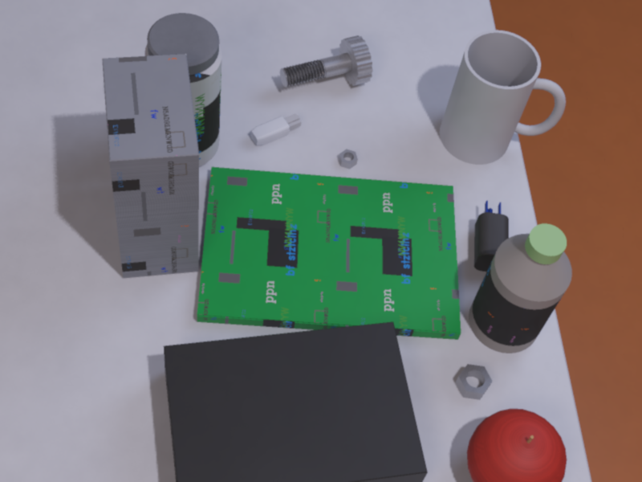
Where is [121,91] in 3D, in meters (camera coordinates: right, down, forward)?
(-0.155, -0.115, 0.808)

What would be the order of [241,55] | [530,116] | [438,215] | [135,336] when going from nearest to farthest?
[135,336], [438,215], [241,55], [530,116]

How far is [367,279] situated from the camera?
36.75 inches

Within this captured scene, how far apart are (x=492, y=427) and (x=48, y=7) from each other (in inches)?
24.69

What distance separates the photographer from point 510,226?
0.995 metres

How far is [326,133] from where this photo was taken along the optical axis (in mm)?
1031

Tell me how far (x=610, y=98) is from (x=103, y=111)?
1337mm

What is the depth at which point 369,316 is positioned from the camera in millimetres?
914

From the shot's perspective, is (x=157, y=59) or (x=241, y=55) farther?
(x=241, y=55)

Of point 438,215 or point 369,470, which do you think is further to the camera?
point 438,215

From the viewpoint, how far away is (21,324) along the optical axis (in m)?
0.890

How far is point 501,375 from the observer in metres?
0.910

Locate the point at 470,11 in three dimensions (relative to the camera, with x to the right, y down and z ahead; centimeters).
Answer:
(16.4, -25.0, 114.0)

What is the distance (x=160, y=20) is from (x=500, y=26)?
139.2 centimetres

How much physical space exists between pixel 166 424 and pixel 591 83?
1.489 m

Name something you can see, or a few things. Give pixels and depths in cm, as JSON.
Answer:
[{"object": "nut", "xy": [477, 373], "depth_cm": 90.0}]

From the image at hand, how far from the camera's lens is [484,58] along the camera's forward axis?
99.7cm

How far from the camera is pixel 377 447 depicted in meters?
0.810
